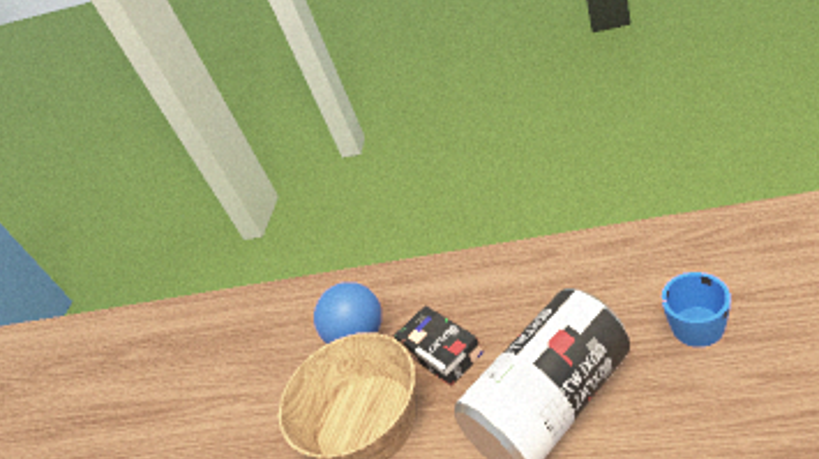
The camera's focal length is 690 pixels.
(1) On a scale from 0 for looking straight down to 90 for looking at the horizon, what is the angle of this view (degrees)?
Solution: 51
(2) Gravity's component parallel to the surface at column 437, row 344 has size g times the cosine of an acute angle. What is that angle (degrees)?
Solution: 89
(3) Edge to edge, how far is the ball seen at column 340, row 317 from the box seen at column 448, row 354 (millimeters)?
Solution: 18
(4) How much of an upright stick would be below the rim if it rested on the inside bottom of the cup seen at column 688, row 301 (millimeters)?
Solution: 32
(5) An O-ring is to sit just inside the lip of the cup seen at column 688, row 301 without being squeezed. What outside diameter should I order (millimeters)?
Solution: 42
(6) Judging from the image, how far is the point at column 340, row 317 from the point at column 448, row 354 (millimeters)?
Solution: 94
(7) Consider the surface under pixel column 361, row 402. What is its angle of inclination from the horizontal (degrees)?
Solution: 0
